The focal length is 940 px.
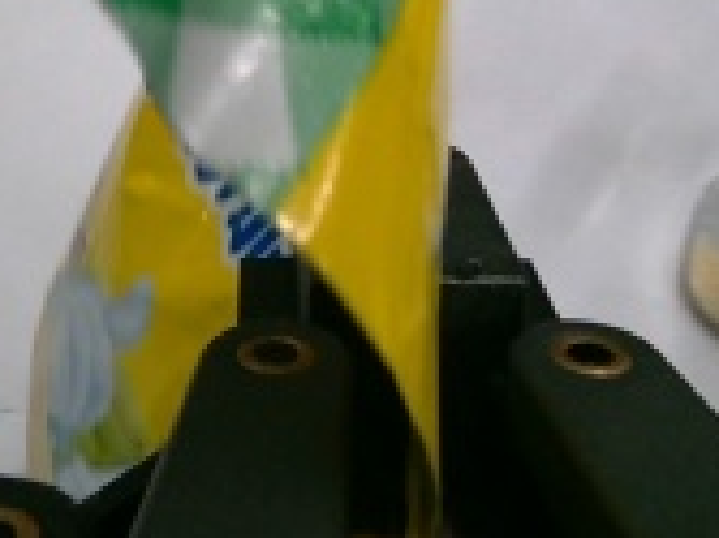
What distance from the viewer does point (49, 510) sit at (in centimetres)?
6.0

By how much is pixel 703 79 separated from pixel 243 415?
361 mm

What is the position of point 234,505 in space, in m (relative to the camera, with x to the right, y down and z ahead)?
(-0.008, 0.015, 0.060)

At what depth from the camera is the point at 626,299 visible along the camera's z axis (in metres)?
0.307

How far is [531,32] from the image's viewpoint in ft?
1.197

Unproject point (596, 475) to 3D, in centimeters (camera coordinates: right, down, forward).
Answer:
(1.5, 1.4, 6.4)

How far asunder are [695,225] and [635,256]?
31 millimetres

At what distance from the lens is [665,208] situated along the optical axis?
337 millimetres

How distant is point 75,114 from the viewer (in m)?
0.270

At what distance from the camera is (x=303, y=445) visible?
66 millimetres

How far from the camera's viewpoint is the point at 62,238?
0.246 m

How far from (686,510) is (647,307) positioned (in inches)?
10.15

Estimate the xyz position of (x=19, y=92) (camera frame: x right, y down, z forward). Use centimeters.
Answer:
(-10.1, -5.2, 26.7)

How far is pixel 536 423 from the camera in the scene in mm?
73

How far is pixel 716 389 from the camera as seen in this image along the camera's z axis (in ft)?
0.988
